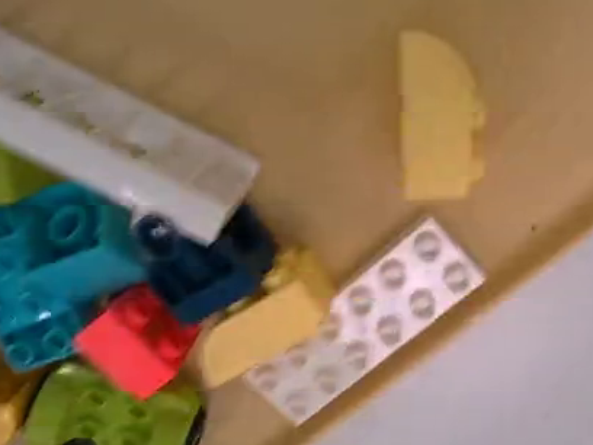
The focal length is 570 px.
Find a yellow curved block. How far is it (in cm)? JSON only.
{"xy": [438, 122], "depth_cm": 16.7}
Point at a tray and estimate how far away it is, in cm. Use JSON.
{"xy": [590, 64], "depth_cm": 18.8}
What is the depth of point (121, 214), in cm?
18.7
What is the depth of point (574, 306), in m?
0.223
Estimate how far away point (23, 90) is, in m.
0.168
